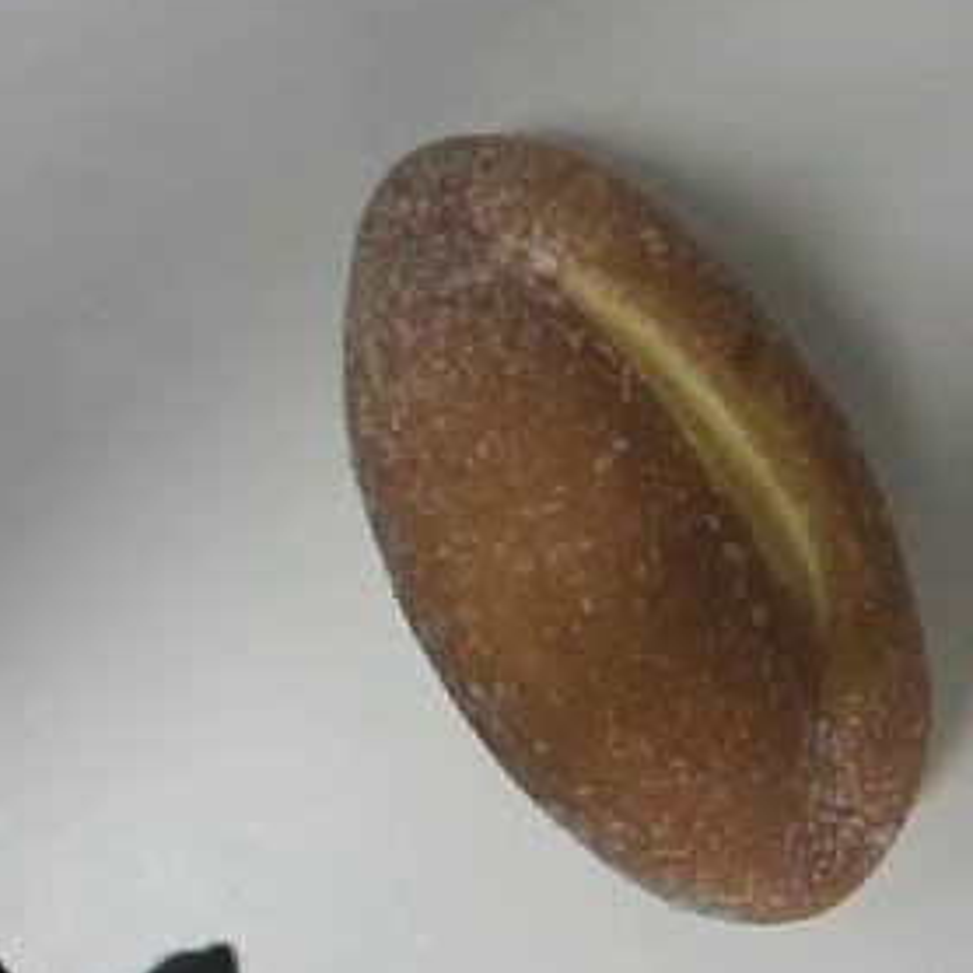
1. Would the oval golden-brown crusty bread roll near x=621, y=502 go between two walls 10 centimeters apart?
yep
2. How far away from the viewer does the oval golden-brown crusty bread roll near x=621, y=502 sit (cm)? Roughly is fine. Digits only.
21
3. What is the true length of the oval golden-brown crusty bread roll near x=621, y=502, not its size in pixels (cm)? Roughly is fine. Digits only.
11
